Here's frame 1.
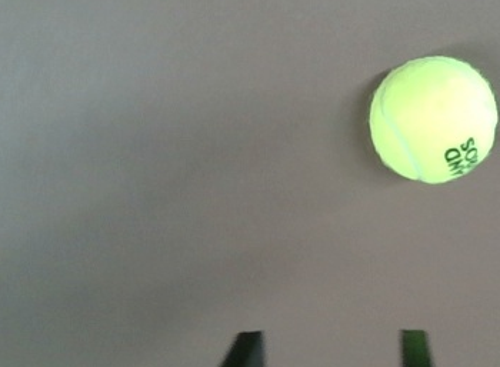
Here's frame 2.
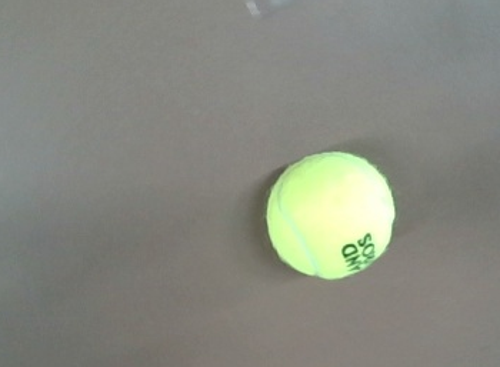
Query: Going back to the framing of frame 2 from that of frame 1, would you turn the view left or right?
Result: Right
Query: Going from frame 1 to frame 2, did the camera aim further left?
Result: No
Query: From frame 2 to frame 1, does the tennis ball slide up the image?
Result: Yes
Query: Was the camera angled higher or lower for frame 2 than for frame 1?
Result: Higher
